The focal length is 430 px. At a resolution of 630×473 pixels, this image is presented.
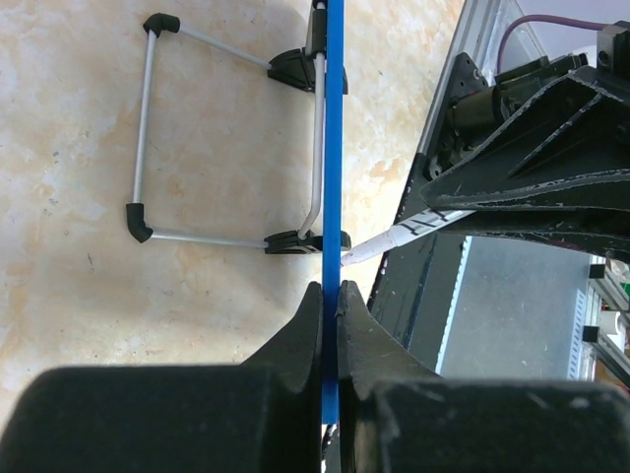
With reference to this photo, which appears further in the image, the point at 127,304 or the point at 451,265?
the point at 451,265

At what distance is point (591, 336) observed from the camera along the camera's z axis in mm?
734

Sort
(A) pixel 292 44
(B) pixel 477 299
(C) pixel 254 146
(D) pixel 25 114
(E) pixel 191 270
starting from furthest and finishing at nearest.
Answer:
(B) pixel 477 299 > (A) pixel 292 44 > (C) pixel 254 146 > (E) pixel 191 270 > (D) pixel 25 114

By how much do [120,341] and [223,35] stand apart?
236 mm

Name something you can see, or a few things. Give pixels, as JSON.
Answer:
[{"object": "wire stand", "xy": [141, 128]}]

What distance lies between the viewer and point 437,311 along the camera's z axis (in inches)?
18.48

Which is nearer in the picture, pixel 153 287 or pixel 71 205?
pixel 71 205

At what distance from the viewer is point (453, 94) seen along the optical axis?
519mm

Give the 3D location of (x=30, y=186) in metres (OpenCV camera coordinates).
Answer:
(-0.161, -0.028, 0.246)

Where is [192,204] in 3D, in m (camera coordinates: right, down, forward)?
(-0.087, -0.023, 0.306)

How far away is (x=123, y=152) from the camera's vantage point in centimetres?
27.9

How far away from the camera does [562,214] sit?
0.543ft

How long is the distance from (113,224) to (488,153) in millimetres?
224

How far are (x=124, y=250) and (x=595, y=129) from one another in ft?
0.863

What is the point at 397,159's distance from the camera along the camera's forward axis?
17.92 inches

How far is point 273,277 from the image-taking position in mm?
343

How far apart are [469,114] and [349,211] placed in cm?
20.6

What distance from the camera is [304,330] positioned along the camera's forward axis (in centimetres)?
9.8
